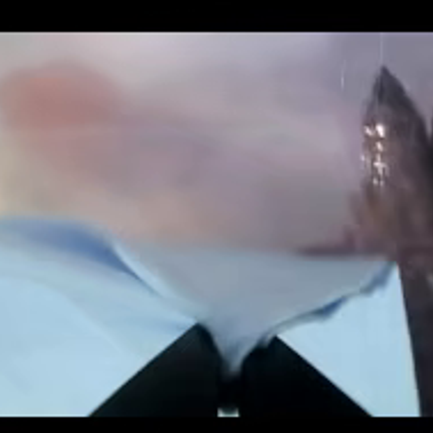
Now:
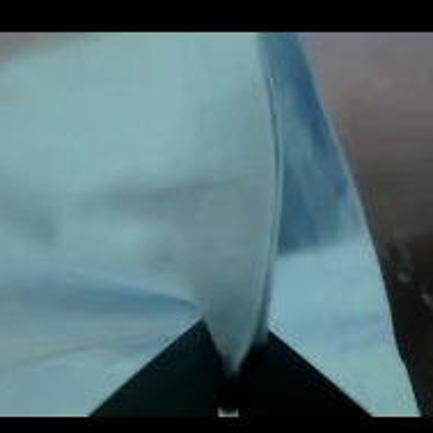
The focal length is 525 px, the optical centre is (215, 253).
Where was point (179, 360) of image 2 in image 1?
on the gripper
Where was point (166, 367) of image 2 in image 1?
on the gripper
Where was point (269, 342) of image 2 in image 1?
on the gripper
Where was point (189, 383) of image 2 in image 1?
on the gripper
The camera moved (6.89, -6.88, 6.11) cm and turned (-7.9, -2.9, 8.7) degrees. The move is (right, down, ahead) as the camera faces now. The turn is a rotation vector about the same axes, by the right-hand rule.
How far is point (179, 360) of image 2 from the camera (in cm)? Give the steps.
In image 1: it moves with the camera, so can't triangulate
Estimated depth: about 12.1 cm
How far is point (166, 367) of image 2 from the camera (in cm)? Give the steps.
In image 1: it moves with the camera, so can't triangulate
Estimated depth: about 11.8 cm
